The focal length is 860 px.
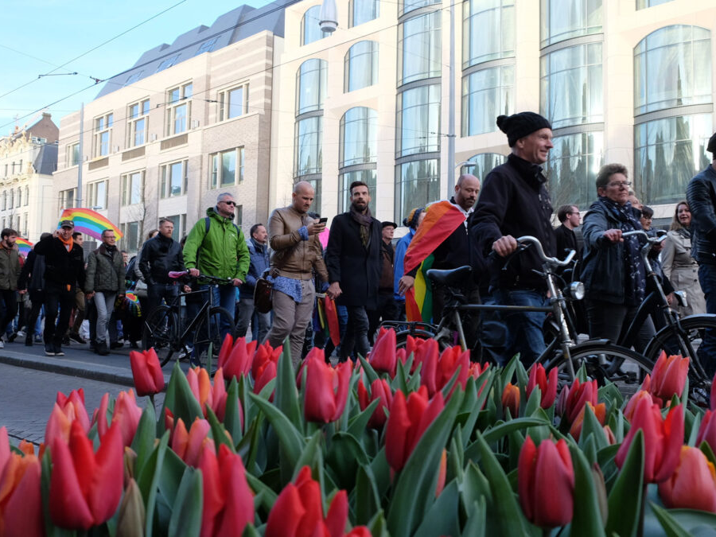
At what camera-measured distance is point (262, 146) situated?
44475 millimetres

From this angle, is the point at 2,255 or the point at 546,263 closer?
the point at 546,263

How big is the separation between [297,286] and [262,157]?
37532 millimetres

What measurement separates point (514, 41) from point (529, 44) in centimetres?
73

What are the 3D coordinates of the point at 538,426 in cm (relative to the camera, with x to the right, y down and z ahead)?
(30, 27, 145)

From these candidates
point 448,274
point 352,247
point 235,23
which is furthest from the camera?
point 235,23

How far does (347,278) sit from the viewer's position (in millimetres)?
8078

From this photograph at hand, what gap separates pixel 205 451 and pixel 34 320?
13.3 m

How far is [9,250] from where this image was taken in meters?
14.3

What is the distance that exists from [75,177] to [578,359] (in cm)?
6017

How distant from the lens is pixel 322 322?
31.4ft

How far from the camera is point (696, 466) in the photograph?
1.02 m

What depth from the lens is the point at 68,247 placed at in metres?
12.0

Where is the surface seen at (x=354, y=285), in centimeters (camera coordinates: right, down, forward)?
(-3, 16, 806)

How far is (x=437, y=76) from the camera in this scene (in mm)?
35258

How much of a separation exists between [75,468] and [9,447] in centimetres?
40

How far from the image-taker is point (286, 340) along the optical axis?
1.85 m

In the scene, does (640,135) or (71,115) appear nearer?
(640,135)

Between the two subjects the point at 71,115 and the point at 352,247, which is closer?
the point at 352,247

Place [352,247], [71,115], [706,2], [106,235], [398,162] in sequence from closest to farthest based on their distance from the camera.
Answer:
[352,247]
[106,235]
[706,2]
[398,162]
[71,115]

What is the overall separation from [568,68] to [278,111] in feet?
58.9

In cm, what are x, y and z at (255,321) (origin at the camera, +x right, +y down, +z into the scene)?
(-138, 71, 1157)

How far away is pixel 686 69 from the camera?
27.8m
